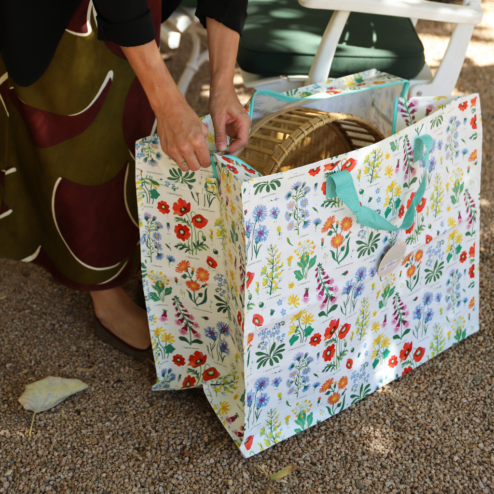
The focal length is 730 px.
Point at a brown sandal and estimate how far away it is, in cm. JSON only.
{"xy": [122, 344], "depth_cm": 179.3}
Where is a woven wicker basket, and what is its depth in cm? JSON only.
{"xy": [304, 139], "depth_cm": 155.1}
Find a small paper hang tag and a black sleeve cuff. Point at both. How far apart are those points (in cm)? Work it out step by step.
Small paper hang tag: pixel (392, 258), depth ≈ 151.9 cm
Black sleeve cuff: pixel (127, 31), depth ≈ 128.5 cm
Offset in the image plane ≈ 65.7 cm
Depth offset = 151.9 − 128.5 = 23.4 cm
Straight-line distance = √(offset in the image plane² + depth offset²) = √(65.7² + 23.4²) = 69.7 cm
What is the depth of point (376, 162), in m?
1.410
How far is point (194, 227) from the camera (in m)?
1.461
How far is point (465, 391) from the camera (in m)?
1.663
